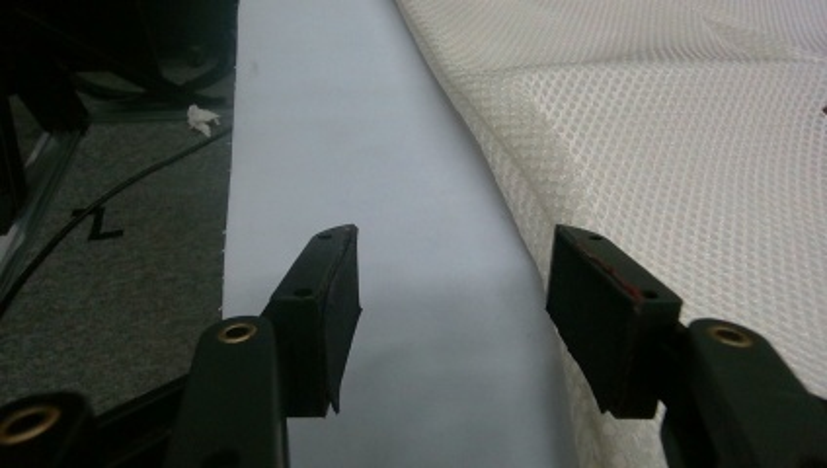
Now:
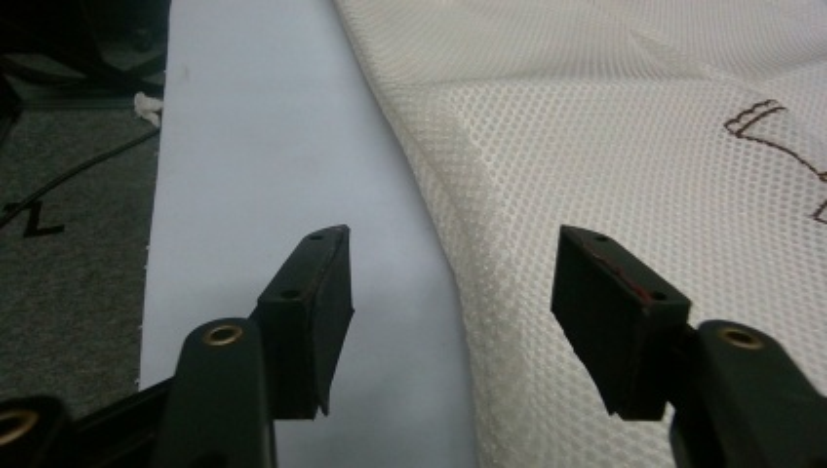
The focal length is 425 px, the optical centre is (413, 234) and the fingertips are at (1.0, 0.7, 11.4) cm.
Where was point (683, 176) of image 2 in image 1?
[778, 164]
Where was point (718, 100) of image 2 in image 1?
[815, 83]
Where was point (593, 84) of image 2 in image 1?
[675, 68]
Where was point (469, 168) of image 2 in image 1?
[550, 152]
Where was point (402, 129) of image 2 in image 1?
[474, 116]
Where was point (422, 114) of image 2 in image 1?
[496, 99]
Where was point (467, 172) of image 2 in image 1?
[548, 156]
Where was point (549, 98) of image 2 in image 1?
[627, 82]
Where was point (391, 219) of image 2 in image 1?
[465, 208]
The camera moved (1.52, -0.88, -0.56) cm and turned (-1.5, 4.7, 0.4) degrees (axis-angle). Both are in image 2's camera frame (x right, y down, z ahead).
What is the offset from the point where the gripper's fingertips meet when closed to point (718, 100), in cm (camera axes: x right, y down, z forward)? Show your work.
Same point in image 1: (815, 83)
Lens distortion: small
With the camera's turn undone = (815, 83) rotated by (1.5, -4.7, -0.4) degrees = (756, 79)
Parallax in x = 756 - 718 = 38 px
Pixels from centre = 756 - 413 = 343 px
Depth = (focal length * move right - pixels from centre * move ahead) / parallax = (425 * 1.52 - 343 * (-0.56)) / 38 = (646 - (-192.08)) / 38 = 838.08 / 38 = 22.1 cm
Right of the camera: about 16.1 cm
Down from the camera: about -7.1 cm
From the fingertips = (right, down, depth) - fingertips = (16.1, -7.1, 22.1) - (1.0, 0.7, 11.4) = (15.1, -7.8, 10.7) cm
Between the fingers? no
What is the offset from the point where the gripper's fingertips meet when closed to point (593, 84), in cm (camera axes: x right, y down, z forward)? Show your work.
Same point in image 1: (675, 68)
Lens distortion: small
With the camera's turn undone = (675, 68) rotated by (1.5, -4.7, -0.4) degrees = (630, 61)
Parallax in x = 630 - 593 = 37 px
Pixels from centre = 630 - 413 = 217 px
Depth = (focal length * move right - pixels from centre * move ahead) / parallax = (425 * 1.52 - 217 * (-0.56)) / 37 = (646 - (-121.52)) / 37 = 767.52 / 37 = 20.7 cm
Right of the camera = (x - centre x) * depth / focal length = (593 - 413) * 20.7 / 425 = 8.8 cm
Down from the camera = (y - centre y) * depth / focal length = (84 - 234) * 20.7 / 425 = -7.3 cm
From the fingertips = (right, down, depth) - fingertips = (8.8, -7.3, 20.7) - (1.0, 0.7, 11.4) = (7.8, -8.0, 9.3) cm
Between the fingers? no
